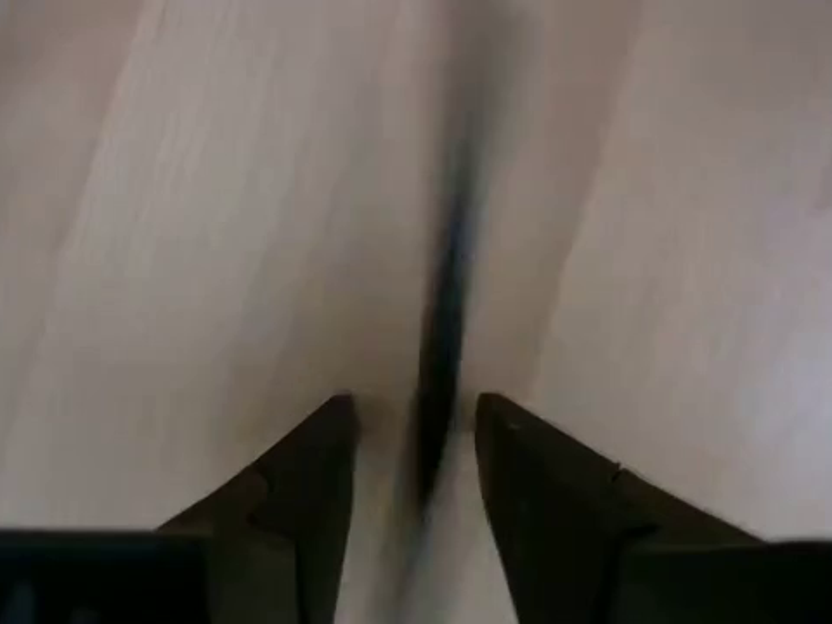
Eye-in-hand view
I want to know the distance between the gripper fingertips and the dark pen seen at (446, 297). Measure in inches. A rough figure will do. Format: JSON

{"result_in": 1}

